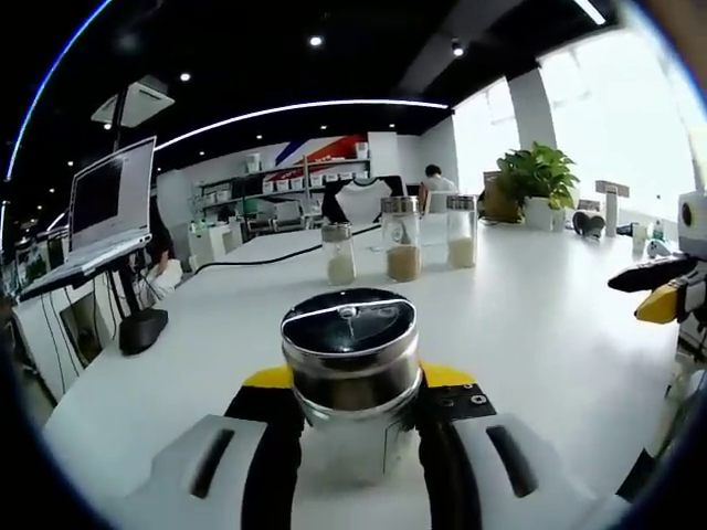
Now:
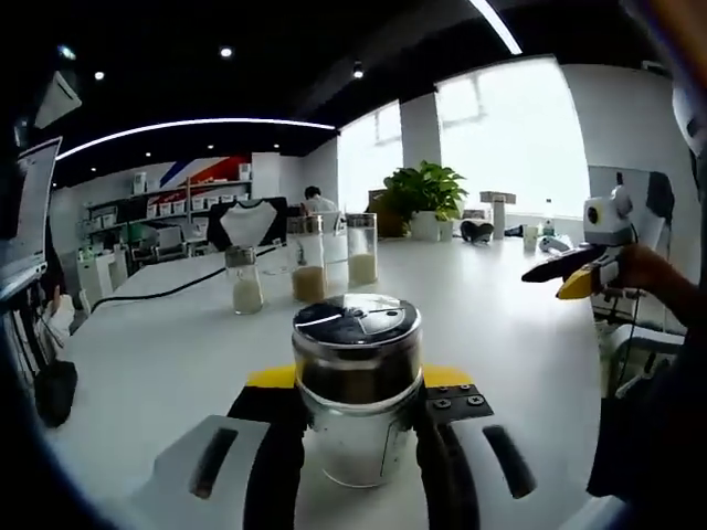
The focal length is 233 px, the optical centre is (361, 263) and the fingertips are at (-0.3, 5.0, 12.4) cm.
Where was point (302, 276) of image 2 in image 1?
[394, 255]
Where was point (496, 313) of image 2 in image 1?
[590, 318]
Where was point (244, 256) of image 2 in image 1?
[340, 232]
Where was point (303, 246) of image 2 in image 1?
[404, 226]
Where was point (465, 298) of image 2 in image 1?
[563, 296]
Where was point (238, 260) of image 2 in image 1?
[333, 235]
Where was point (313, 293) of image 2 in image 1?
[404, 272]
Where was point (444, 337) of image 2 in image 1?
[528, 336]
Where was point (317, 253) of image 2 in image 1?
[413, 233]
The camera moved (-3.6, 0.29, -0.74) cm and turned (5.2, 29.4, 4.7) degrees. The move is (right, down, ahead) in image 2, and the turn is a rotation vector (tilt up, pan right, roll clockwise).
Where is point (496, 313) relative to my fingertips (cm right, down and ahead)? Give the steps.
Match in image 1: (590, 318)
Lens distortion: too large to triangulate
Depth by eye ≈ 25.6 cm
Right of the camera ≈ 17.2 cm
Down from the camera ≈ 6.3 cm
Offset = (right, down, depth) - fingertips = (17.2, 6.3, 25.6) - (-0.3, 5.0, 12.4) = (17.5, 1.3, 13.2) cm
Between the fingers? no
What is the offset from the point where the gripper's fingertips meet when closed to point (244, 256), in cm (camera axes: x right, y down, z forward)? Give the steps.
Match in image 1: (340, 232)
Lens distortion: too large to triangulate
Depth by eye ≈ 27.4 cm
Right of the camera ≈ -15.2 cm
Down from the camera ≈ -0.9 cm
Offset = (right, down, depth) - fingertips = (-15.2, -0.9, 27.4) - (-0.3, 5.0, 12.4) = (-14.9, -5.9, 15.0) cm
Between the fingers? no
